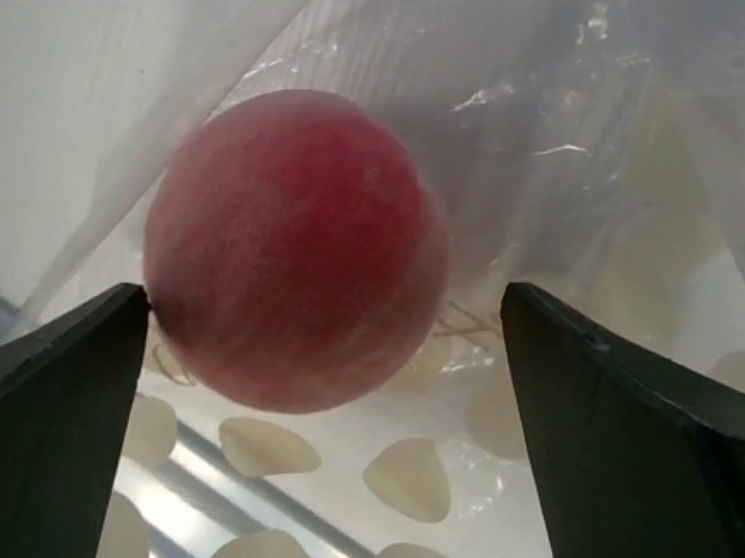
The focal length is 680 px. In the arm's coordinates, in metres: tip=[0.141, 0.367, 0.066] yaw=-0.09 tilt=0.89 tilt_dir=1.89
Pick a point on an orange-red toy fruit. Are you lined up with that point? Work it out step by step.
Orange-red toy fruit: pixel (296, 238)
Spot straight below the gripper: (323, 297)
Offset right in the picture ≈ -0.001 m
Offset up in the picture ≈ 0.014 m
Picture right, in the arm's axes = (cos(yaw), sin(yaw)) = (cos(-0.09), sin(-0.09)) = (0.996, -0.090)
Picture up, in the arm's axes = (-sin(yaw), cos(yaw)) = (0.090, 0.996)
Move = offset right × picture right + offset up × picture up = -0.001 × (0.996, -0.090) + 0.014 × (0.090, 0.996) = (0.000, 0.014) m
Target = tip + move = (0.141, 0.367) + (0.000, 0.014) = (0.141, 0.381) m
Distance to move = √(0.000² + 0.014²) = 0.014 m
Lined up (within 0.02 m)? 0.014 < 0.02, so yes
